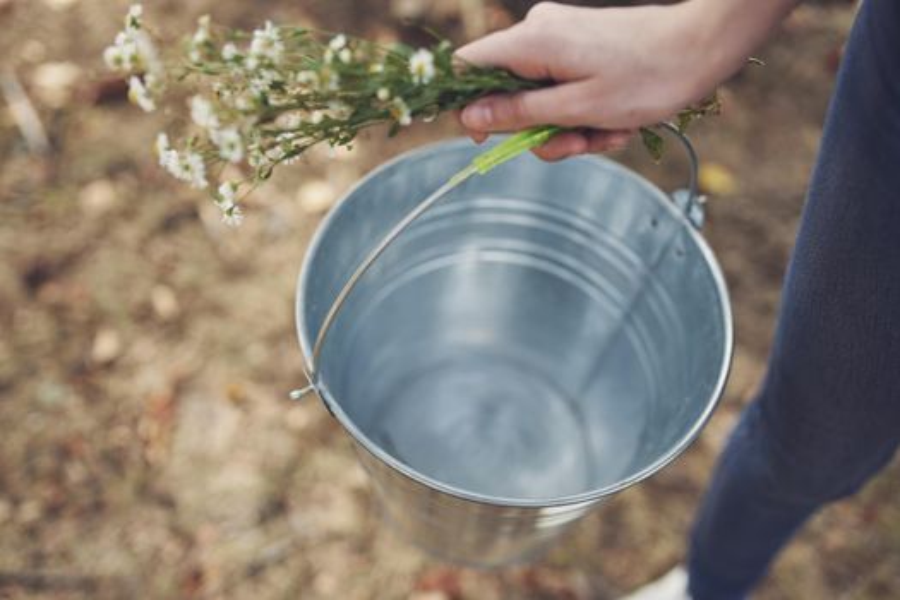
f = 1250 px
* **the bucket handle near <451, 184> measured length (mm):** 250
* **the flower bouquet near <294, 93> tip-to-tip length (mm):** 294
* **width of the bucket rim near <498, 499> in scene (mm):** 251
* **width of the flower bouquet near <294, 93> (mm):** 99
* **sensor-to-bucket rim near <498, 499> distance (mm):** 693
